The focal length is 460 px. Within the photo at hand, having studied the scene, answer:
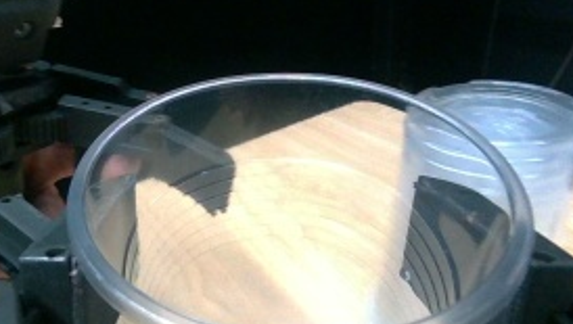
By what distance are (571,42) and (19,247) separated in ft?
4.764

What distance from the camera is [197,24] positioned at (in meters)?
1.009

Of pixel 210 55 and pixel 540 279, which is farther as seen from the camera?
pixel 210 55

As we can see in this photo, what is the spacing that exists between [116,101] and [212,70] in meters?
0.889

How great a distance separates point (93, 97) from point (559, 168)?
0.595 feet

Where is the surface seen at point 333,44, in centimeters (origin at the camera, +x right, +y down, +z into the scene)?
(12.5, -32.3, 130.5)

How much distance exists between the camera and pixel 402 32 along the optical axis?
4.595 feet

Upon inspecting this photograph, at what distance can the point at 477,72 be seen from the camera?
1396mm

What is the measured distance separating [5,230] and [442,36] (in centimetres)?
141.4

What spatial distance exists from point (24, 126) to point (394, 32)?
52.57 inches

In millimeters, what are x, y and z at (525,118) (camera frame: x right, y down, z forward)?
(69, -12, 142)

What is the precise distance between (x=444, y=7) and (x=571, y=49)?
0.334 m

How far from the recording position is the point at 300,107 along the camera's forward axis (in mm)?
129

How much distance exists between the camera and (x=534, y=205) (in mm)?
141

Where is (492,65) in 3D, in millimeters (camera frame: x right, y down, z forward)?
(574, -269, 1383)

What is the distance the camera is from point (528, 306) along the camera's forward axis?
2.88 inches

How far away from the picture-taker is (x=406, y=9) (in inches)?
53.85

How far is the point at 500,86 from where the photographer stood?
0.161 meters

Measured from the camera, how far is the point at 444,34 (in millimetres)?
1377
